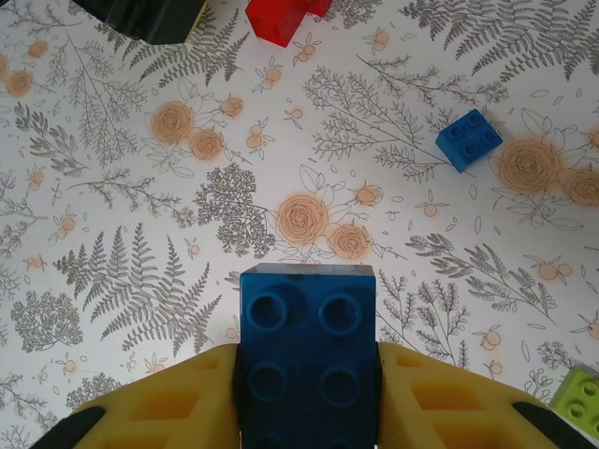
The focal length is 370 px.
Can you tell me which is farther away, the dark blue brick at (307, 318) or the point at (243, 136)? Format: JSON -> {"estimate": "point at (243, 136)"}
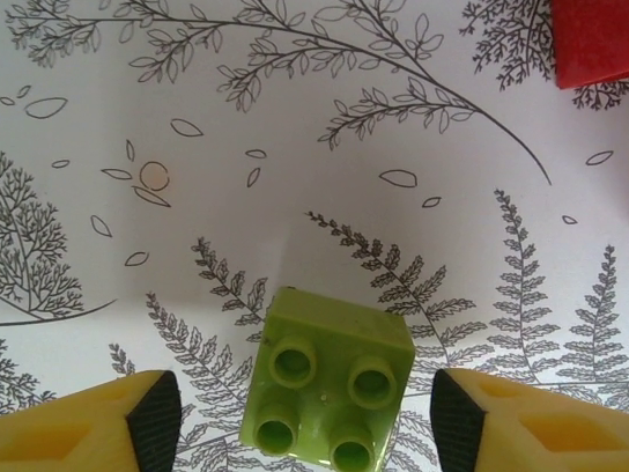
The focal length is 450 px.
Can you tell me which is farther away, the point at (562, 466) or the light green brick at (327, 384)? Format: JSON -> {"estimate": "light green brick at (327, 384)"}
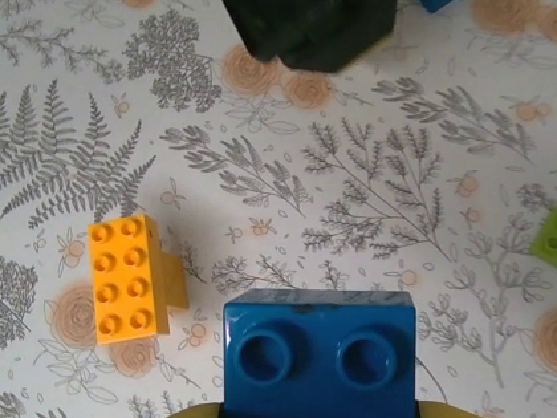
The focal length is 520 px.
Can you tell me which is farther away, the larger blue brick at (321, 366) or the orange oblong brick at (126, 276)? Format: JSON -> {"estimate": "orange oblong brick"}
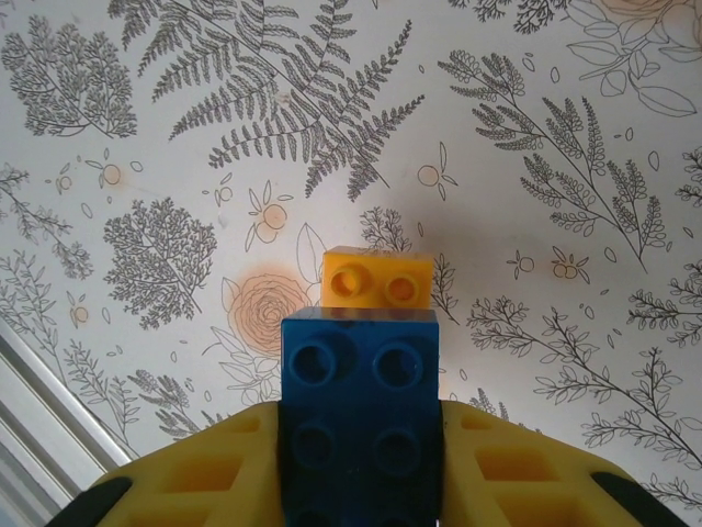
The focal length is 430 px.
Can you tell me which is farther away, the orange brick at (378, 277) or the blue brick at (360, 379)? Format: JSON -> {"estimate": "orange brick"}
